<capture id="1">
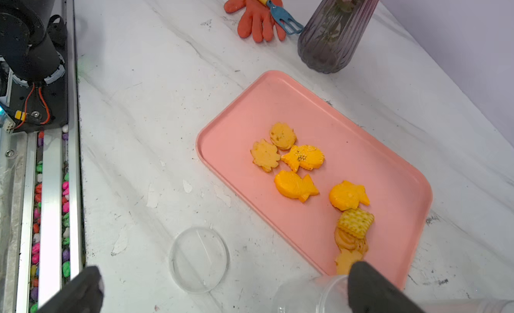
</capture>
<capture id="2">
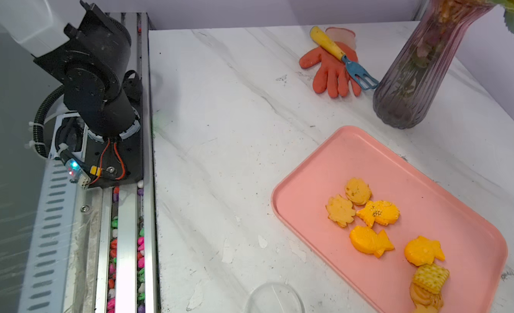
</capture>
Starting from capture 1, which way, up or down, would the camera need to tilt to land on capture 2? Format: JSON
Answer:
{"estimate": "up"}
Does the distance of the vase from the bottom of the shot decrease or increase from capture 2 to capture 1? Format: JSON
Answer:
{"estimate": "increase"}
